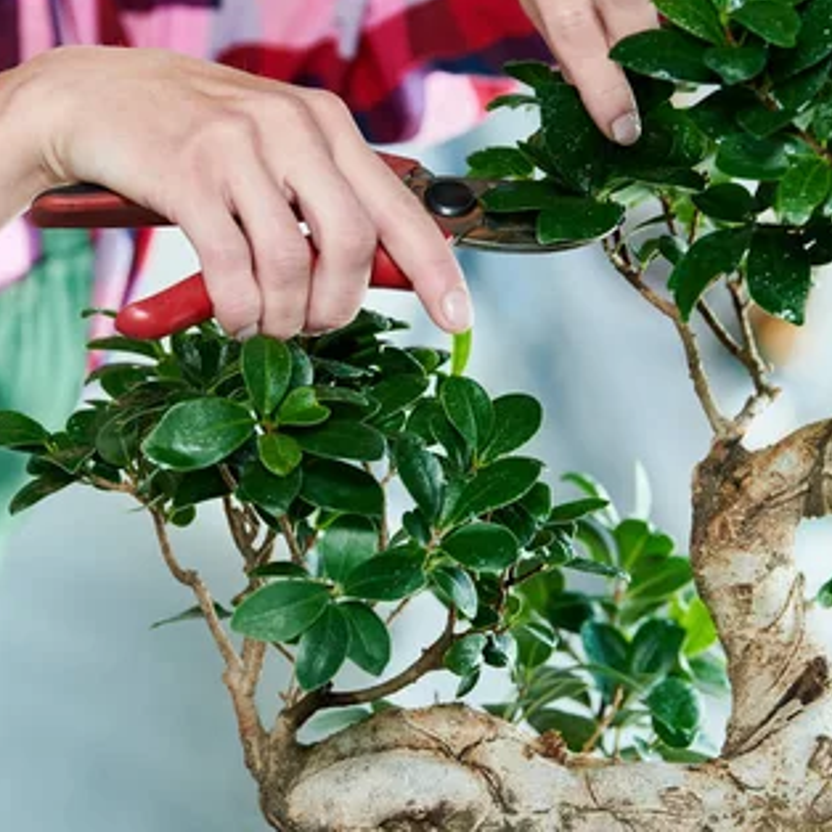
- What is the Euclidean distance between the spot at pixel (x=343, y=589) and the pruning shears at pixel (x=194, y=298) (m)? Number only.
= 0.12
- What is the Euclidean distance between the spot at pixel (x=237, y=427) and the spot at pixel (x=353, y=597) (m)? Number only.
= 0.08
- What is the depth value of the pruning shears (m)? Number only.
= 1.07
